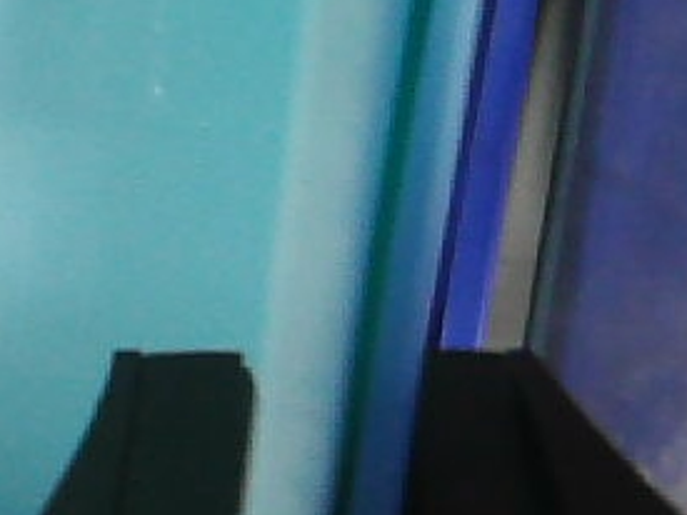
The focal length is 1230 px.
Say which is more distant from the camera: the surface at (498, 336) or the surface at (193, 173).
The surface at (498, 336).
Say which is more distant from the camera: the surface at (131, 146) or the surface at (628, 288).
The surface at (628, 288).
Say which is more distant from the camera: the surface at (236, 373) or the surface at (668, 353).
The surface at (668, 353).
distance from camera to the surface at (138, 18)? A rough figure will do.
180 millimetres.
